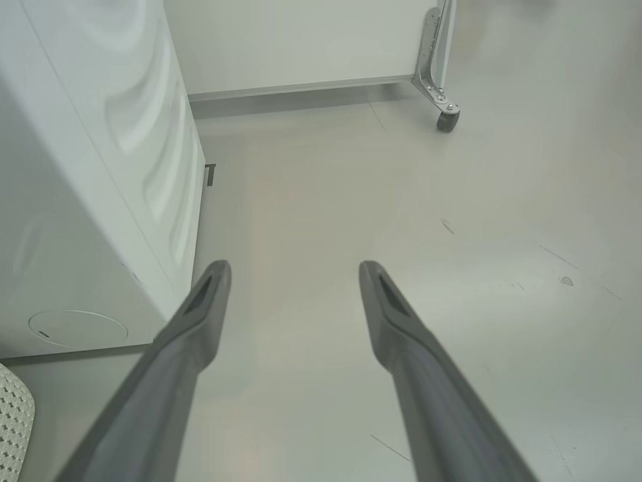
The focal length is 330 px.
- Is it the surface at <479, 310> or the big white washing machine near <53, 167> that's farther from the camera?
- The surface at <479, 310>.
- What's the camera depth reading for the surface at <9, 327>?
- 33.8 cm.
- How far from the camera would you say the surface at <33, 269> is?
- 27.5 cm.
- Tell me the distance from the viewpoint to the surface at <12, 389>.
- 33.1 cm.
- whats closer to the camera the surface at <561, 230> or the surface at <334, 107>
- The surface at <561, 230>.
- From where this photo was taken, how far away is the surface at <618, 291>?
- 55.9 cm.
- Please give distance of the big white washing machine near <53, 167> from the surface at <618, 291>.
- 75.4 cm.
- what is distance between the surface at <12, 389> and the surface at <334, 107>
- 91.0 cm.
